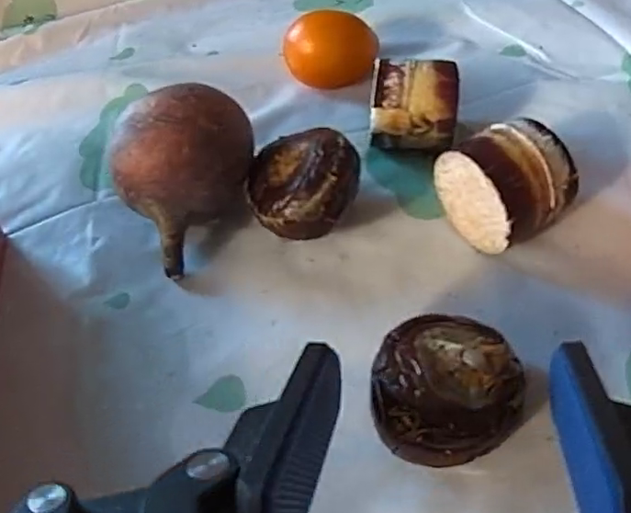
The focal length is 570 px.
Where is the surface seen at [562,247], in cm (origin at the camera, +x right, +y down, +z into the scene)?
(7.4, -0.2, 15.7)

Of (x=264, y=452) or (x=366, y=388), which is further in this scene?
(x=366, y=388)

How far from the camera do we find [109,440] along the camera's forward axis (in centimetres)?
14.0

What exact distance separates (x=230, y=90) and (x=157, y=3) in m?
0.130

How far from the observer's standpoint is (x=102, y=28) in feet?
1.001

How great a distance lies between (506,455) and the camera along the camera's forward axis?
121mm

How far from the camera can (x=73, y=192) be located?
209 millimetres

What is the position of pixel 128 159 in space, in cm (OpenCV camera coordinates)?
(-5.7, -2.7, 16.0)

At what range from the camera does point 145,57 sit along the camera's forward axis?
27.3 cm

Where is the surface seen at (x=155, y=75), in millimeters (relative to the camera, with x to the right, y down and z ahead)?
(-79, -83, 252)

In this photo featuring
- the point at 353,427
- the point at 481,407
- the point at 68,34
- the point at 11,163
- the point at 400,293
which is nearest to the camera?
the point at 481,407

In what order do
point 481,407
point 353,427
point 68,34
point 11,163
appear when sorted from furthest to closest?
point 68,34
point 11,163
point 353,427
point 481,407

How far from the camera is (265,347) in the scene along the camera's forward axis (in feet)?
0.500

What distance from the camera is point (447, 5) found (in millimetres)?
266

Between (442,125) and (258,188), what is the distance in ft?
0.208

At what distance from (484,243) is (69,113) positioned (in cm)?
20.3

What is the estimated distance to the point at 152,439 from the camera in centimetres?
13.9

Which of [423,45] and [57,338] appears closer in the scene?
[57,338]

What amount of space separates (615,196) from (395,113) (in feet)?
0.260

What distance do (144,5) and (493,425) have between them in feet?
1.033

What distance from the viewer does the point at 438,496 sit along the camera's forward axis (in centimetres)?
11.8

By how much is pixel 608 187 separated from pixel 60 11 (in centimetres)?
34.3

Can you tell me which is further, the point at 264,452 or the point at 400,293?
the point at 400,293
